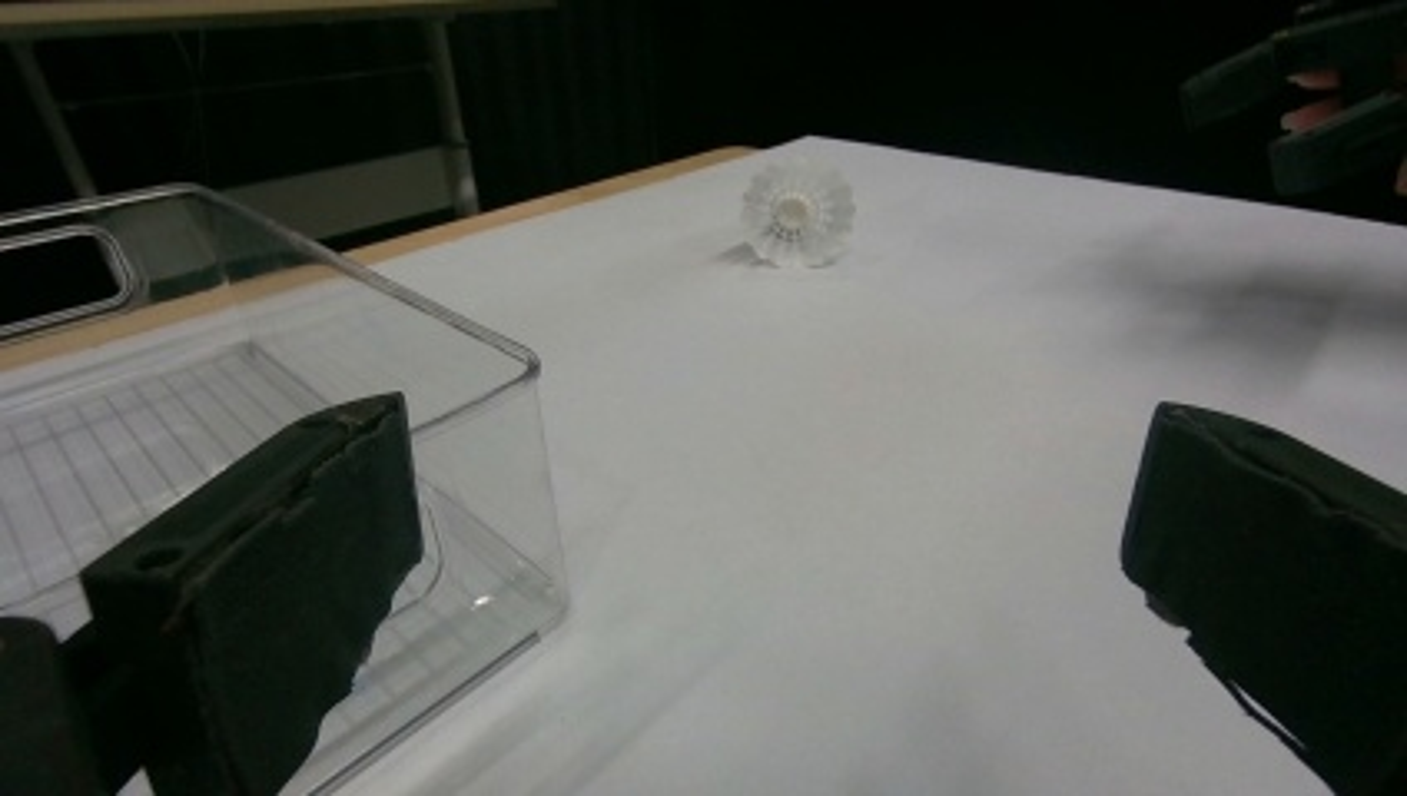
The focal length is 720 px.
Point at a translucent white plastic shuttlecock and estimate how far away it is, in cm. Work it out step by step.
Location: (798, 207)
Opposite edges: (744, 215), (854, 215)
Size in pixels = 854 − 744 = 110 px
Actual size ≈ 6.4 cm
Distance = focal length × actual size / size in pixels = 720 × 6.4 / 110 = 41.9 cm
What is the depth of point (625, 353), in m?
0.333
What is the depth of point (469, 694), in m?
0.179
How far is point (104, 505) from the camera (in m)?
0.241
